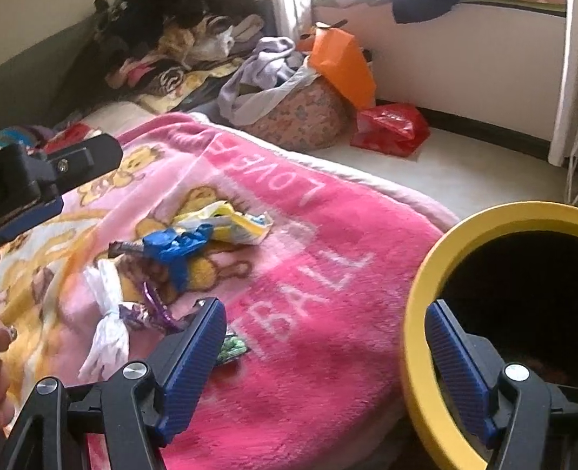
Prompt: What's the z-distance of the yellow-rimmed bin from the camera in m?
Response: 0.238

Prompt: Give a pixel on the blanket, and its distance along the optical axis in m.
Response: column 301, row 298, 0.288 meters

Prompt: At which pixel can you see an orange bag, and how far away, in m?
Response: column 342, row 65, 1.362 meters

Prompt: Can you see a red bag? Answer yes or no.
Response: Yes

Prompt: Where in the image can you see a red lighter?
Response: No red lighter visible

